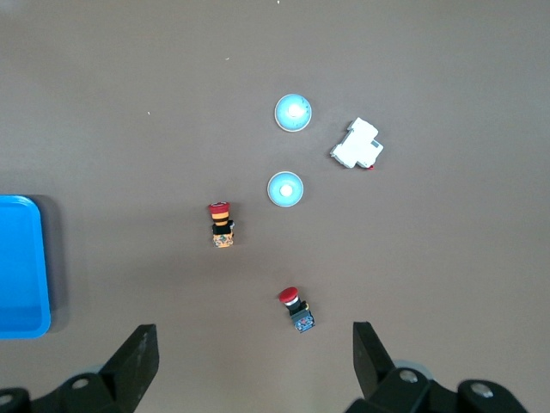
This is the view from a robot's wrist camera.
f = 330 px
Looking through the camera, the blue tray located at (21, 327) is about 61 centimetres away.
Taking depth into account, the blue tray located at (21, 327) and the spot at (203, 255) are 36 centimetres apart.
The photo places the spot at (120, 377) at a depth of 11 centimetres.
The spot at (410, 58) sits 58 centimetres from the camera.
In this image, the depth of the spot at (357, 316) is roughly 64 centimetres.
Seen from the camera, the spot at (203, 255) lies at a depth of 62 centimetres.
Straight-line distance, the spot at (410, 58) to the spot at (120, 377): 63 centimetres.
